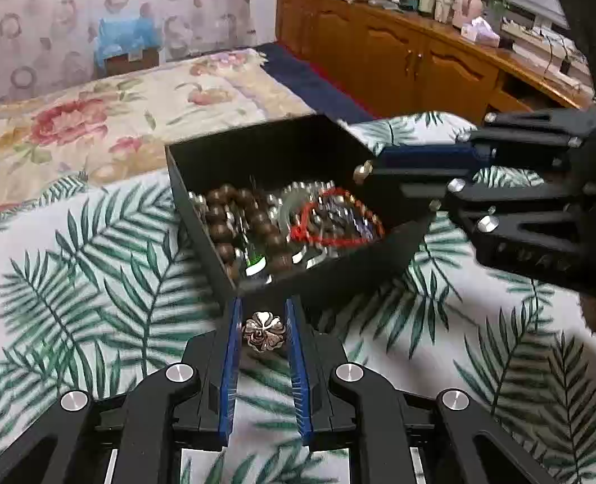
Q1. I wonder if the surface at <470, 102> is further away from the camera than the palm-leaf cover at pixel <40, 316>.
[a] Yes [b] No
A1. a

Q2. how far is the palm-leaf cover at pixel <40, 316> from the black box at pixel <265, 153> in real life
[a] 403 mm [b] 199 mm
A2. b

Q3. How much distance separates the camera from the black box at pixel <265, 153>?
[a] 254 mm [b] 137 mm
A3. a

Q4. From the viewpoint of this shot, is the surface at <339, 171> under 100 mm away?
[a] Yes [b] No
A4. b

